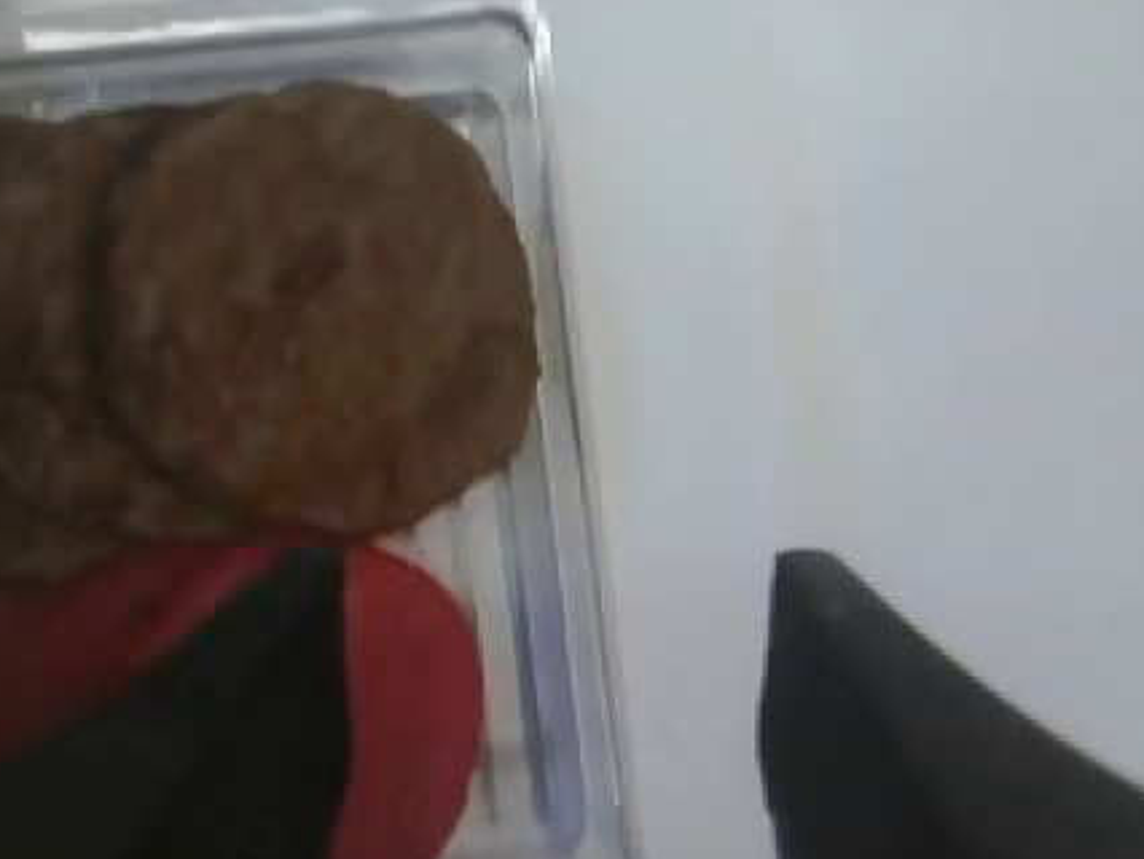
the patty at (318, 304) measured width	85 millimeters
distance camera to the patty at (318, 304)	246 millimeters
